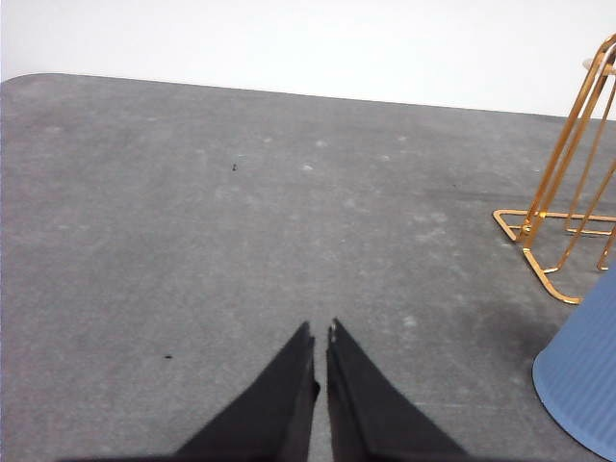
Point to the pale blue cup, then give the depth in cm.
column 587, row 384, 22.5 centimetres
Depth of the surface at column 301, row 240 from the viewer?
36.2 centimetres.
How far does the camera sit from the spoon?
Not in this picture.
